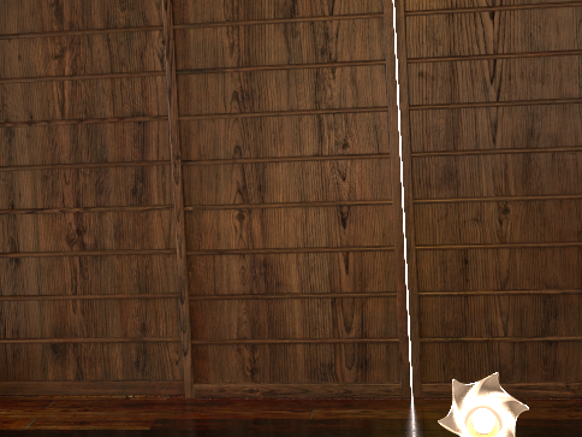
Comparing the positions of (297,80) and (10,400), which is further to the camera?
(10,400)

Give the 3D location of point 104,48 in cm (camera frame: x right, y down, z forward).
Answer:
(-80, -73, 452)

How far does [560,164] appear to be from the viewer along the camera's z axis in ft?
14.2

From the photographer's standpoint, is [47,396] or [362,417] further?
[47,396]

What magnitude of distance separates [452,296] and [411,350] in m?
0.28

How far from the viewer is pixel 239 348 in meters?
4.62

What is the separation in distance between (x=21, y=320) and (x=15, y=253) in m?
0.31

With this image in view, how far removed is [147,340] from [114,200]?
62cm

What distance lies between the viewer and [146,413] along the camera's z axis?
177 inches

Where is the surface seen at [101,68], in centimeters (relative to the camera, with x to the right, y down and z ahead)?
(-82, -65, 453)

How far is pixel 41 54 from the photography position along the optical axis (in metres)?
4.56

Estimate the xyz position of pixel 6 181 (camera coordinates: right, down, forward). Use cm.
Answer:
(-125, -16, 467)

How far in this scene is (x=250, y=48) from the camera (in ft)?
14.4

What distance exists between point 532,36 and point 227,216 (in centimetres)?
145

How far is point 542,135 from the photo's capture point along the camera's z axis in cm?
431

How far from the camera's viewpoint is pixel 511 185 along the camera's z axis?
14.3ft

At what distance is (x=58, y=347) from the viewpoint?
4.77 meters

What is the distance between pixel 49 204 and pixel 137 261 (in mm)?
463

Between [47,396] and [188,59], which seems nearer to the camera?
[188,59]

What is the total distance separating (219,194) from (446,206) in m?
0.95

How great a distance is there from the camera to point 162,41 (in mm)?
4479
